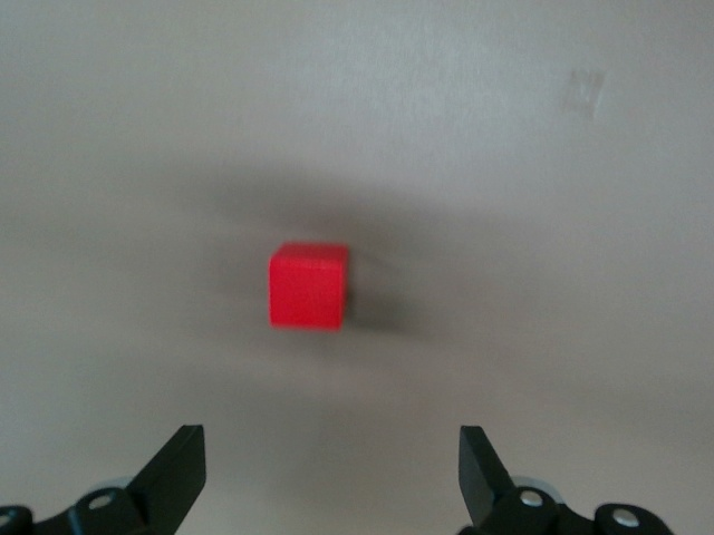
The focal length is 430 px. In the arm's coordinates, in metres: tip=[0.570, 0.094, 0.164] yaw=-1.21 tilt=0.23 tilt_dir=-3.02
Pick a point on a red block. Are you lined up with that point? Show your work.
Red block: at (306, 272)
Going straight down, the gripper lands at: (359, 282)
Offset right in the image ≈ -0.030 m
Offset up in the image ≈ 0.024 m
Image right, in the arm's axes = (cos(yaw), sin(yaw)) = (cos(-1.21), sin(-1.21)) = (0.353, -0.936)
Image up, in the arm's axes = (-sin(yaw), cos(yaw)) = (0.936, 0.353)
Move = offset right * image right + offset up * image up = -0.030 * (0.353, -0.936) + 0.024 * (0.936, 0.353) = (0.012, 0.037) m
New position = tip + move = (0.570, 0.094) + (0.012, 0.037) = (0.582, 0.131) m
Distance to move = sqrt(0.012^2 + 0.037^2) = 0.039 m
Lined up (within 0.02 m)? 0.039 >= 0.02, so no
